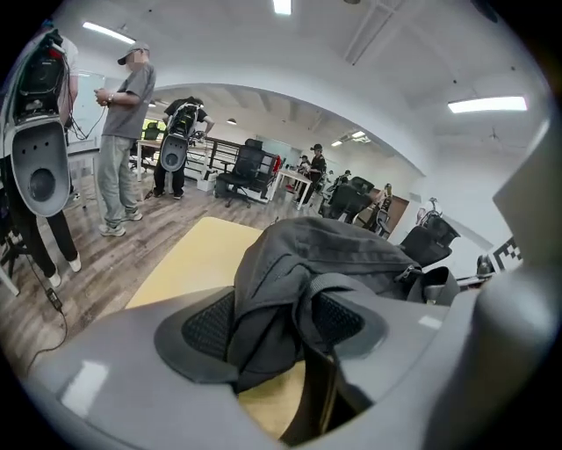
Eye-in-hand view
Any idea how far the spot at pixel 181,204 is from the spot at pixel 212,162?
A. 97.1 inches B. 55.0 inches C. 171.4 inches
B
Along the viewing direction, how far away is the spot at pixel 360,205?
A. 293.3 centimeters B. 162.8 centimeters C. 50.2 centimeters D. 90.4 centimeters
B
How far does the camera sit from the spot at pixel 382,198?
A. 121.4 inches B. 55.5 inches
A
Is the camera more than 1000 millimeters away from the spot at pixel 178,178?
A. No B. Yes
B
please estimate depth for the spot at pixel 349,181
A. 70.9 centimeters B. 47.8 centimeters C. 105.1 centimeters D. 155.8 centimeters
D
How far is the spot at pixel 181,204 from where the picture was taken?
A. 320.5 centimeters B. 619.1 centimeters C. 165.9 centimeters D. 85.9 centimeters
C
